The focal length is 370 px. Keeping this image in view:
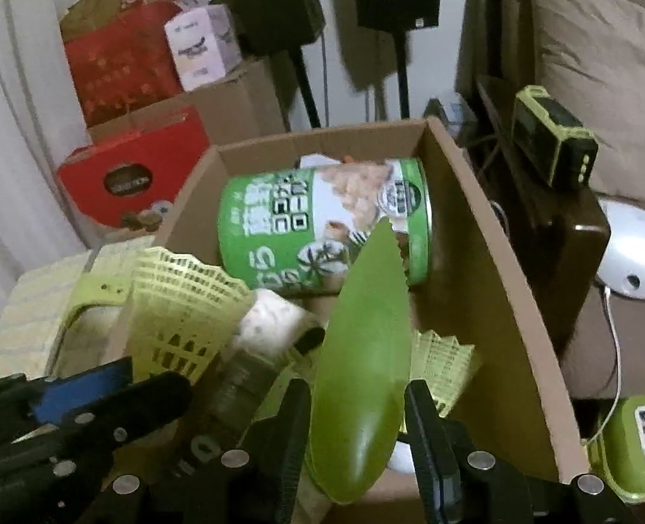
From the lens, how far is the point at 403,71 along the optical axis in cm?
81.7

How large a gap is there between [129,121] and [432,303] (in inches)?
26.97

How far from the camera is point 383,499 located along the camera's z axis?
0.596 feet

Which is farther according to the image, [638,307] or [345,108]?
[345,108]

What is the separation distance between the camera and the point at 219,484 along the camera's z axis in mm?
67

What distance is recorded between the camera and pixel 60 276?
42.5 centimetres

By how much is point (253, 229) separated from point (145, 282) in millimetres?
119

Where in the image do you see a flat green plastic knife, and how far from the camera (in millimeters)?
(366, 364), 122 millimeters

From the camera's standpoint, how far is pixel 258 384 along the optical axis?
212 mm

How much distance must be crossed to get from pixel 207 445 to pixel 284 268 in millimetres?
126

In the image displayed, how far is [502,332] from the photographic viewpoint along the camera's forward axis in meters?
0.176

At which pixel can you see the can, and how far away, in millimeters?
(318,226), 241 millimeters

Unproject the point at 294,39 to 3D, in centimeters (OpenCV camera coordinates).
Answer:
(-6.6, -44.9, 64.9)

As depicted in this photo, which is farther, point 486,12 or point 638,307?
point 486,12

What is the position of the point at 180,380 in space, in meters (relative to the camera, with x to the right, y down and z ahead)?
(-0.056, 0.045, 0.131)

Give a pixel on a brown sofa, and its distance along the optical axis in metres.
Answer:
(636, 136), 0.533 metres

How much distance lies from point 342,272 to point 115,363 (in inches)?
6.22

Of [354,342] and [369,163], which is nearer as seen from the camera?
[354,342]

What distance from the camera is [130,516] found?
5.4cm

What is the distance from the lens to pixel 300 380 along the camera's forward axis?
0.375ft
